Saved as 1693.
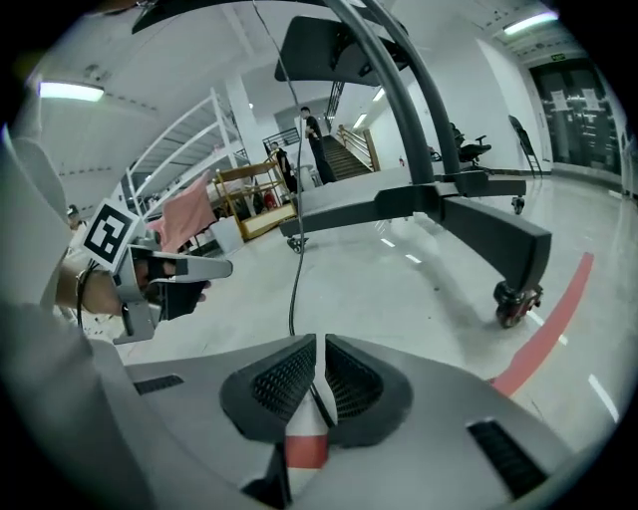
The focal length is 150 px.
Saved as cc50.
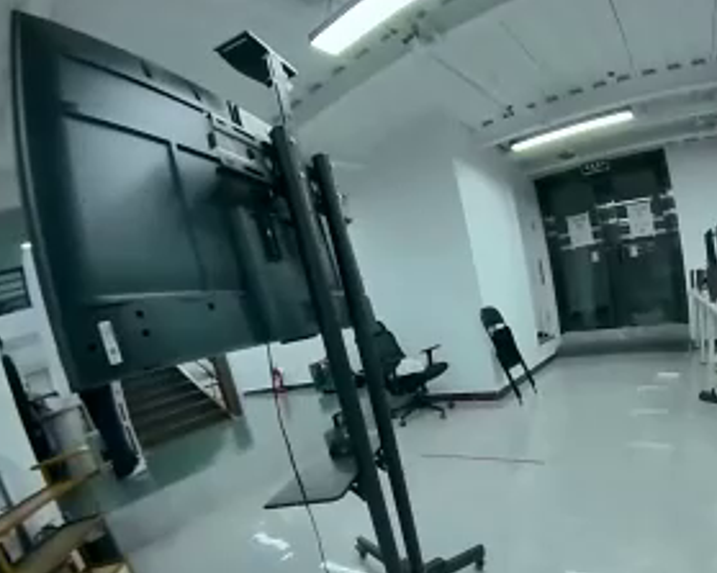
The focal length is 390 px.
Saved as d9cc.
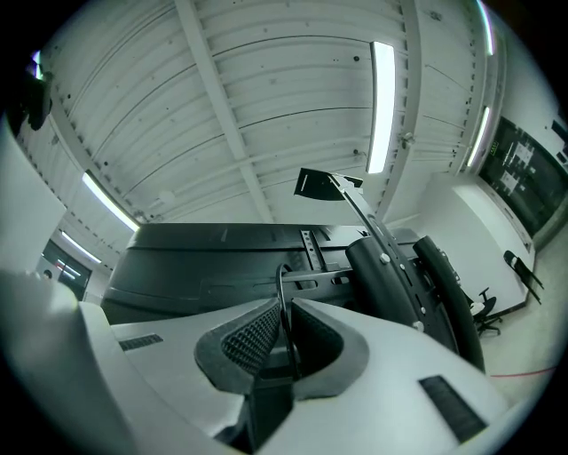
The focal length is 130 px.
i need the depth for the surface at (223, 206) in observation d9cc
Roughly 1.690 m.
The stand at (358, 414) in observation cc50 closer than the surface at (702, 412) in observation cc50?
Yes.
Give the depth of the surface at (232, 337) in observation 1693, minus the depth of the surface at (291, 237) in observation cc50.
-0.791 m.
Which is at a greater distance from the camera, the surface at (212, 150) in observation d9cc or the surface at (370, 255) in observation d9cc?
The surface at (212, 150) in observation d9cc.
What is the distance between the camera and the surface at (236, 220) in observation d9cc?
Roughly 1.921 m.
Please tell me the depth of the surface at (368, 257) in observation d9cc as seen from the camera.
Roughly 0.156 m.
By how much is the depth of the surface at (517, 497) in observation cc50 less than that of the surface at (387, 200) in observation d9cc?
0.262 m.
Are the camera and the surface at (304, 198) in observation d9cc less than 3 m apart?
Yes.
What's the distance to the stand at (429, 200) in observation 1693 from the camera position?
Roughly 0.240 m.
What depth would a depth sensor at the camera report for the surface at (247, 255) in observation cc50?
Roughly 0.860 m.
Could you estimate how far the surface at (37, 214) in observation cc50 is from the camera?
Roughly 0.492 m.
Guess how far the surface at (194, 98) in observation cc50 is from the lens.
Roughly 0.905 m.
